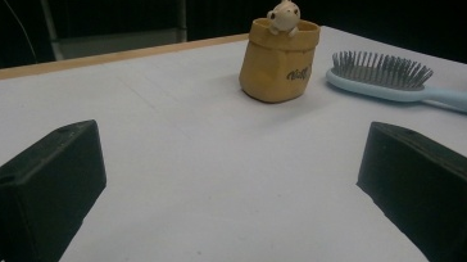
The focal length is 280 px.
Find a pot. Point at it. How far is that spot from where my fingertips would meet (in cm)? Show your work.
Where the fingertips would meet: at (230, 138), depth: about 10.8 cm
Pot: at (280, 59), depth: about 28.8 cm
Forward = object depth - fingertip depth = 28.8 - 10.8 = 18.0 cm
Right of the fingertips: about 5.9 cm
Down from the fingertips: about -9.0 cm
Distance = sqrt(forward^2 + right^2 + down^2) = sqrt(18.0^2 + 5.9^2 + (-9.0)^2) = 21.0 cm
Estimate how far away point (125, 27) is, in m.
1.639
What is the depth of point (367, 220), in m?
0.186
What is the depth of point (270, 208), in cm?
18.9
